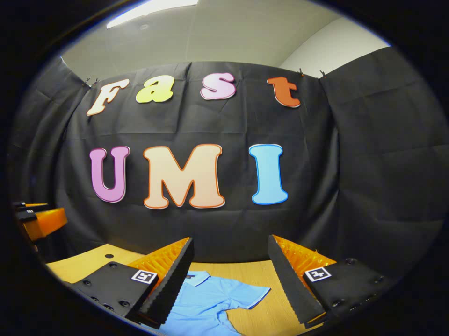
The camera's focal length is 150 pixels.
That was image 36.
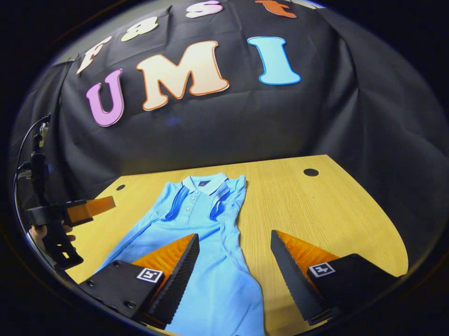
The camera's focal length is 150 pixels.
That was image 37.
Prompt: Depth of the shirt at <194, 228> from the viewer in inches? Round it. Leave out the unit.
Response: 12

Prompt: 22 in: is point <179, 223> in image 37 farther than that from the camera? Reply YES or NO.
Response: NO

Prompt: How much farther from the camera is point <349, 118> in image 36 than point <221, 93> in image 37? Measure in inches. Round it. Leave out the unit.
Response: 6

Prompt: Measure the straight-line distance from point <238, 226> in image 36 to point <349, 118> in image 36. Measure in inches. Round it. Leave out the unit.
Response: 37

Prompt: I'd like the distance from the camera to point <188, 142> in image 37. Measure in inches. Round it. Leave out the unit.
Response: 23

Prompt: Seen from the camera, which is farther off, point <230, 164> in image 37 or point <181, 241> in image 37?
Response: point <230, 164> in image 37

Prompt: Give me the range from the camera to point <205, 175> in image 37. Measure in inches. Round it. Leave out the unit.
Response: 22

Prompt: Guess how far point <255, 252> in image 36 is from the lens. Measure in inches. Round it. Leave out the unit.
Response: 22

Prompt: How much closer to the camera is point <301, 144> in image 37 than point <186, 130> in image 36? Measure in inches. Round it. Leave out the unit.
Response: 4

